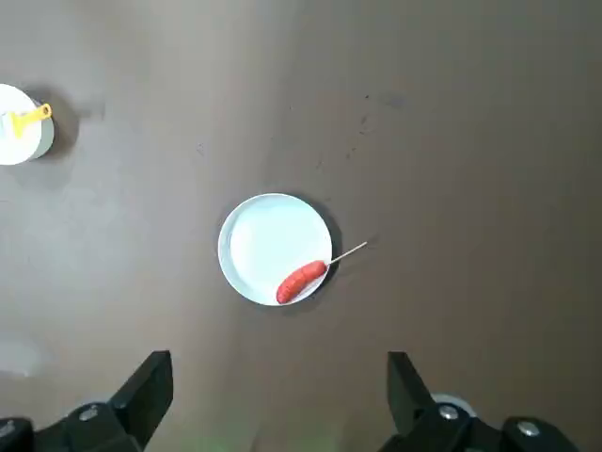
Question: camera to the plate seen at (267, 239) distance pls
Report lengths in mm. Format: JSON
Answer: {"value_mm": 593}

Question: Estimate the distance between the camera and the point at (533, 322). Report lengths in mm. Format: JSON
Answer: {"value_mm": 594}

Question: Tell me by how much the point at (136, 351) is farther from the camera than the point at (138, 411). Report lengths in mm. Format: JSON
Answer: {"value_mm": 523}

